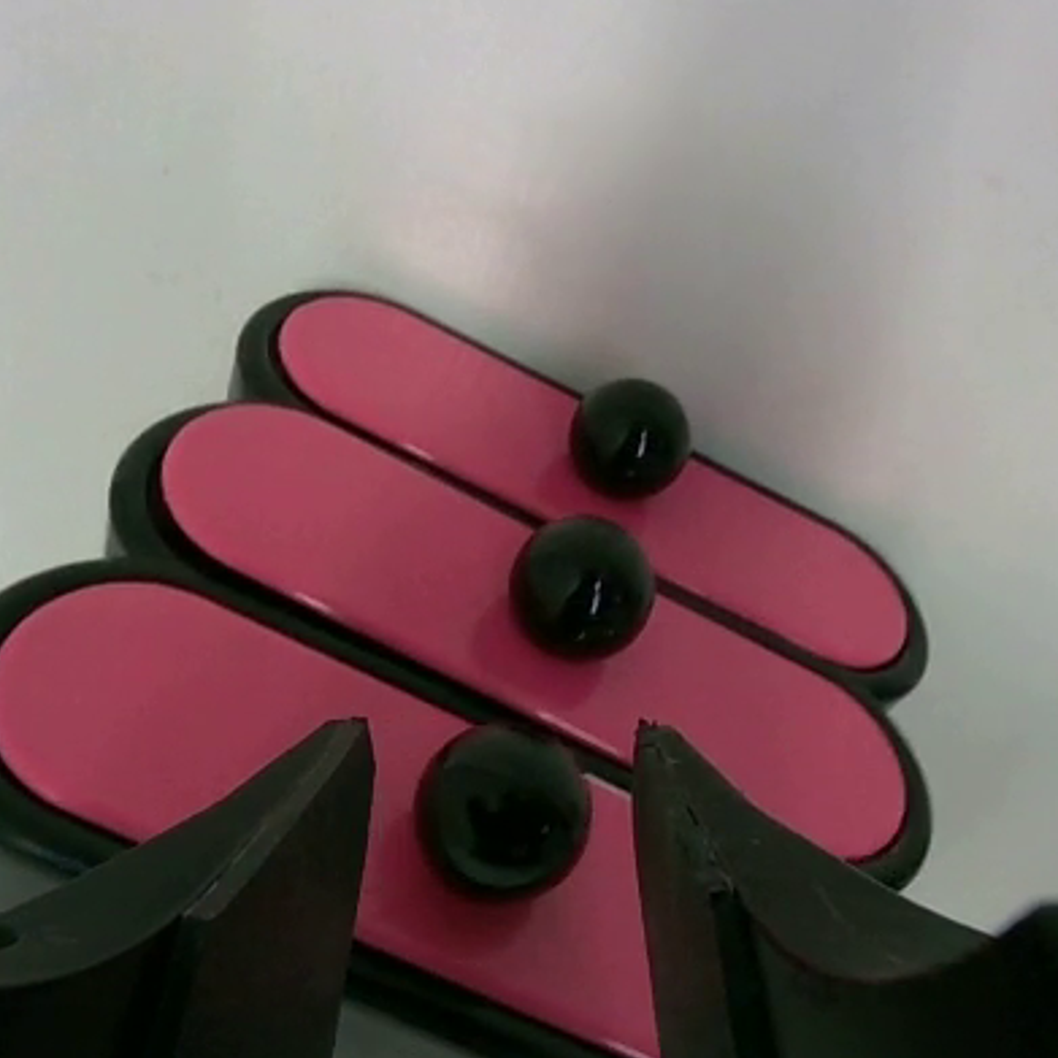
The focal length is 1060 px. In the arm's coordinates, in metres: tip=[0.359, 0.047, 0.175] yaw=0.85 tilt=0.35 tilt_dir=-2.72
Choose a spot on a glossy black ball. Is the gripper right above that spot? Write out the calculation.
Glossy black ball: pixel (504, 799)
Spot straight below the gripper: (714, 275)
Gap right in the image ≈ -0.003 m
Gap up in the image ≈ -0.025 m
Image right, in the arm's axes = (cos(yaw), sin(yaw)) = (cos(0.85), sin(0.85)) = (0.660, 0.751)
Image up, in the arm's axes = (-sin(yaw), cos(yaw)) = (-0.751, 0.660)
Move = gap right × image right + gap up × image up = -0.003 × (0.660, 0.751) + (-0.025) × (-0.751, 0.660) = (0.017, -0.019) m
Goal = tip + move = (0.359, 0.047) + (0.017, -0.019) = (0.376, 0.028) m
Length of the move = √(0.017² + (-0.019)²) = 0.025 m
Lined up (within 0.02 m)? 0.025 ≥ 0.02, so no
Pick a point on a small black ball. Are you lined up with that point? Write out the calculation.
Small black ball: pixel (629, 439)
Spot straight below the gripper: (714, 275)
Gap right in the image ≈ -0.010 m
Gap up in the image ≈ -0.025 m
Image right, in the arm's axes = (cos(yaw), sin(yaw)) = (cos(0.85), sin(0.85)) = (0.660, 0.751)
Image up, in the arm's axes = (-sin(yaw), cos(yaw)) = (-0.751, 0.660)
Move = gap right × image right + gap up × image up = -0.010 × (0.660, 0.751) + (-0.025) × (-0.751, 0.660) = (0.012, -0.024) m
Goal = tip + move = (0.359, 0.047) + (0.012, -0.024) = (0.371, 0.023) m
Length of the move = √(0.012² + (-0.024)²) = 0.027 m
Lined up (within 0.02 m)? 0.027 ≥ 0.02, so no
